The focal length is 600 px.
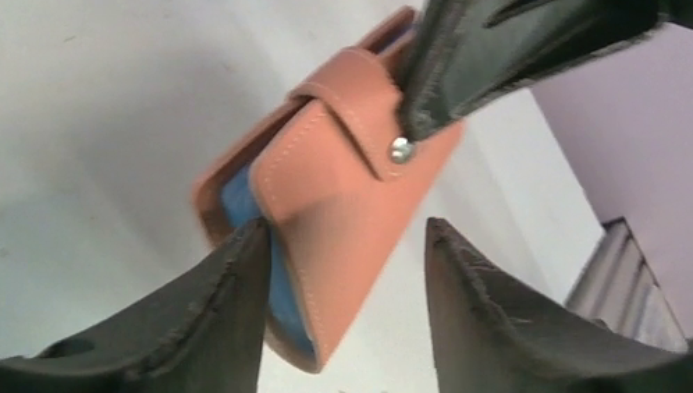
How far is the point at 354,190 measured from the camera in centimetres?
16.5

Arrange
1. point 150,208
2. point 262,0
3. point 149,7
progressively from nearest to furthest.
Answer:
point 150,208
point 149,7
point 262,0

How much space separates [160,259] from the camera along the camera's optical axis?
200 mm

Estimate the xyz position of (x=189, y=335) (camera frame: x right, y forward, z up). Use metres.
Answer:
(-0.021, 0.081, -0.018)

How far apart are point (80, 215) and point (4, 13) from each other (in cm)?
7.1

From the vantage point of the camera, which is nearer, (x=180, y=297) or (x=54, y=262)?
(x=180, y=297)

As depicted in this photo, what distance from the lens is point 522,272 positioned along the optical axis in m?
0.402

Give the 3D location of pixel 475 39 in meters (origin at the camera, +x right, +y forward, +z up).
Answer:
(0.035, 0.159, 0.042)

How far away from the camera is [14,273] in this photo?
0.539 feet

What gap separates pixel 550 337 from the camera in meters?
0.077

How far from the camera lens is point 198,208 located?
0.149 metres

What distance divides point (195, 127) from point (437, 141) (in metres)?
0.098

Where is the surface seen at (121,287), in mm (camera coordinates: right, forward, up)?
(-69, 186, -28)

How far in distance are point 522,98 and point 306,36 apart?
291 millimetres

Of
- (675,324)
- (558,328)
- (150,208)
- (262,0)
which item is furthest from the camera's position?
(675,324)

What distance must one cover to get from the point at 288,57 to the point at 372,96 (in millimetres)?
148

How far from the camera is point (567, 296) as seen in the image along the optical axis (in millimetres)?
443

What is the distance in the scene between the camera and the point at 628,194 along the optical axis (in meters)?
0.618

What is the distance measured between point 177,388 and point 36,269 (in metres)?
0.117

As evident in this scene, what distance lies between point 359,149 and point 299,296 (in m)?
0.042

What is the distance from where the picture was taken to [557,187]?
1.703ft

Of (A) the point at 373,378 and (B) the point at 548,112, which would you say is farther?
(B) the point at 548,112

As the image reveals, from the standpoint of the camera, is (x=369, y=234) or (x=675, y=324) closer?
(x=369, y=234)
